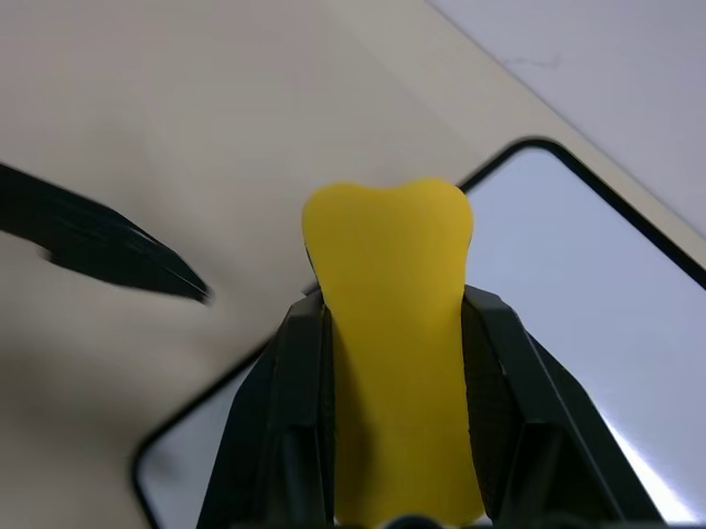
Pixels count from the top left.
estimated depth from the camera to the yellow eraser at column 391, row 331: 8.8 cm
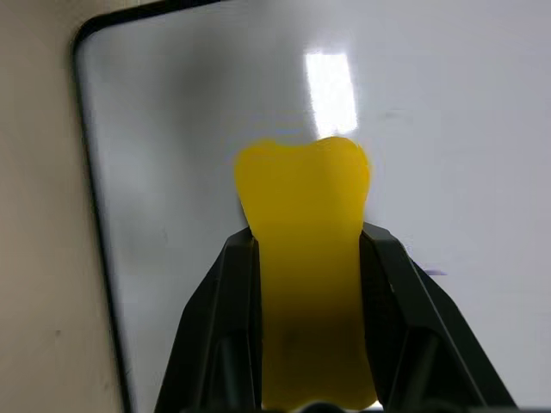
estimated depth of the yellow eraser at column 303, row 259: 8.3 cm
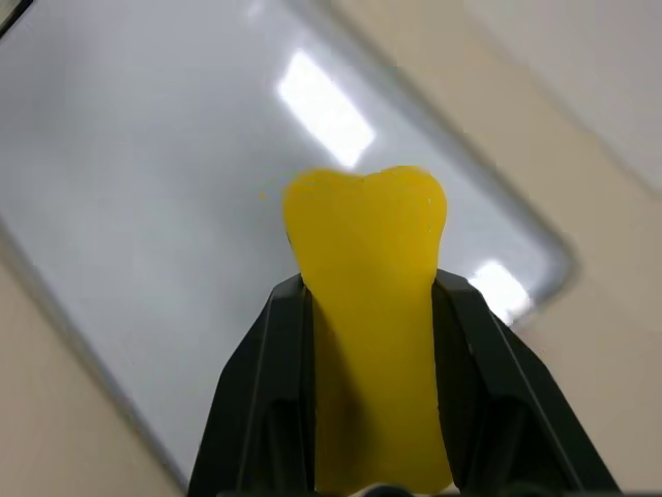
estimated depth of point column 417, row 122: 18.9 cm
